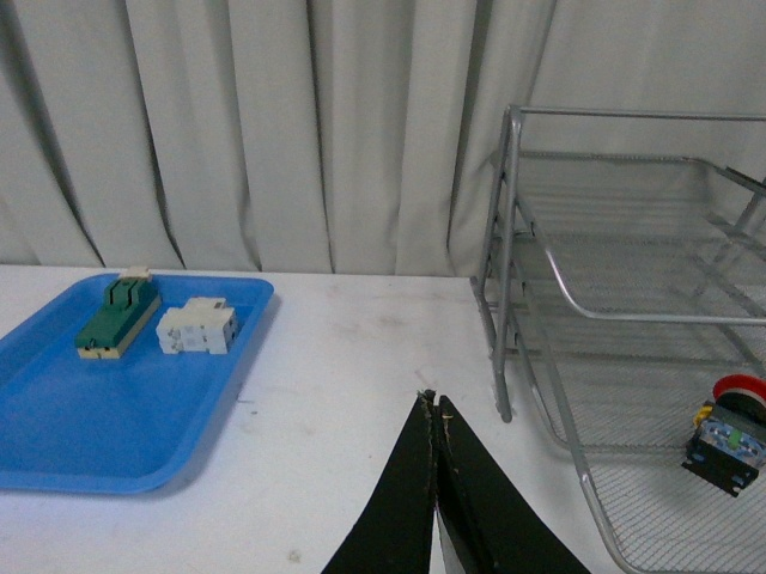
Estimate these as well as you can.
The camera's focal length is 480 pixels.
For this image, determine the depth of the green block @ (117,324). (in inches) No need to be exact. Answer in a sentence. Measured from the camera, the green block @ (117,324) is 21 in away.
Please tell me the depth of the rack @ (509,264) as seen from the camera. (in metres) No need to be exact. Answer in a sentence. The range from the camera to the rack @ (509,264) is 0.44 m.
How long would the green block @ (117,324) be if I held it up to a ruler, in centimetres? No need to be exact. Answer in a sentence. The maximum extent of the green block @ (117,324) is roughly 12 cm.
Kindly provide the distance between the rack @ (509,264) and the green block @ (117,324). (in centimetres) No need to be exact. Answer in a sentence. The segment joining the rack @ (509,264) and the green block @ (117,324) has a length of 43 cm.
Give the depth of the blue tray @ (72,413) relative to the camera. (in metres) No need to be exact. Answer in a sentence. From the viewpoint of this photo, the blue tray @ (72,413) is 0.46 m away.
